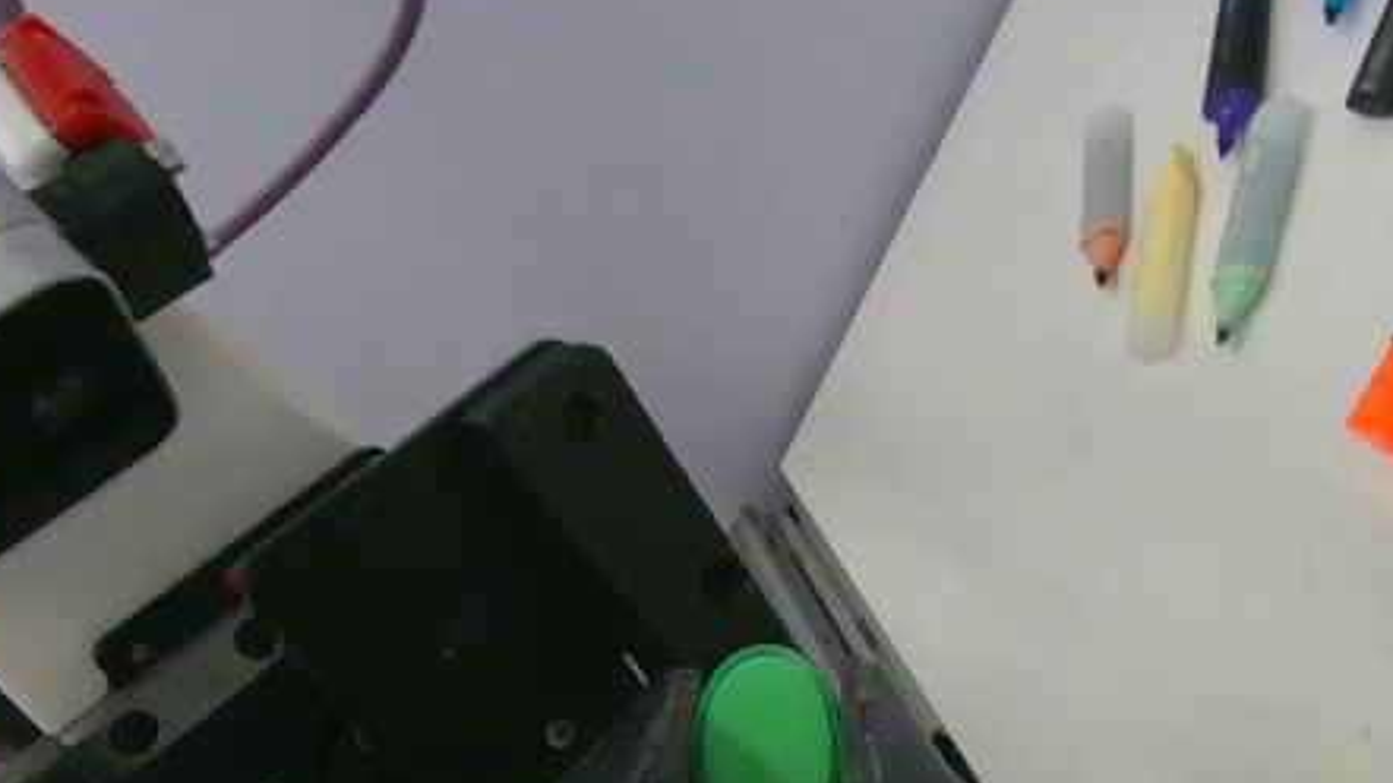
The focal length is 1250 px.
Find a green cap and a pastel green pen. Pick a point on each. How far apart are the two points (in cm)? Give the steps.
Green cap: pixel (769, 724), depth ~ 12.8 cm
Pastel green pen: pixel (1274, 140), depth ~ 48.9 cm
Difference across the image ~ 25.2 cm
Depth difference = 48.9 - 12.8 = 36.1 cm
Distance = sqrt(difference across the image**2 + depth difference**2) = sqrt(25.2**2 + 36.1**2) = 44.0 cm
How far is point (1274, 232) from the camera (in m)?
0.484
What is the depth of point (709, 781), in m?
0.117
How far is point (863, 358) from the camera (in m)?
0.788
